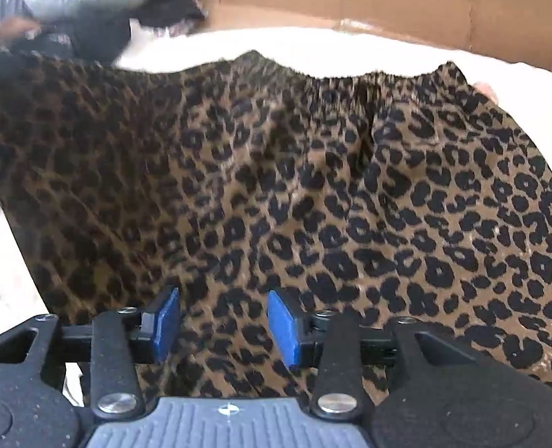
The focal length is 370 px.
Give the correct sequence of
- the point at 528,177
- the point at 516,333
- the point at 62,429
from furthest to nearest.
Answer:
1. the point at 528,177
2. the point at 516,333
3. the point at 62,429

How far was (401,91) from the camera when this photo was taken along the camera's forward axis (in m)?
0.37

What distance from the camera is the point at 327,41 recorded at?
47.9 centimetres

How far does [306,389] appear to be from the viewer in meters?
0.25

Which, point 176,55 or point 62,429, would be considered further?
point 176,55

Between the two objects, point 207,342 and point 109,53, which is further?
point 109,53

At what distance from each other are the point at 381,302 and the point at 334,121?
0.638ft

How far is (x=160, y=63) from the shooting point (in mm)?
539

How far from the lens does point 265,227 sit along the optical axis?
330 mm

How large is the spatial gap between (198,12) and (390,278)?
2.110 feet

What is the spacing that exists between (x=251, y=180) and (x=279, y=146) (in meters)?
0.05

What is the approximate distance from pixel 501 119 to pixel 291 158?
22.9 centimetres

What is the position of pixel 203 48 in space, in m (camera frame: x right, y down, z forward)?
(-0.110, -0.277, 0.535)

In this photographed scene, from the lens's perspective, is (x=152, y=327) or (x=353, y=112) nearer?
(x=152, y=327)

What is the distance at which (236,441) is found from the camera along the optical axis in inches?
1.97

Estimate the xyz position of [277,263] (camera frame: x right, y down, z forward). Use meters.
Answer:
(0.001, 0.033, 0.312)

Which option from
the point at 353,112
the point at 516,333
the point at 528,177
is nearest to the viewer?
the point at 516,333

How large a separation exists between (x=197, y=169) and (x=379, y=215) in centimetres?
19.0

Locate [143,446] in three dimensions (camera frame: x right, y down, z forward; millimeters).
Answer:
(-19, 34, 46)

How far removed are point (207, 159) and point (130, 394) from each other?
35.0cm

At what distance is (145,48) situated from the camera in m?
0.58

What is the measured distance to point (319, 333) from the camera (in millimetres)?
94

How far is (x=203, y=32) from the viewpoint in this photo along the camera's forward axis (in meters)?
0.64
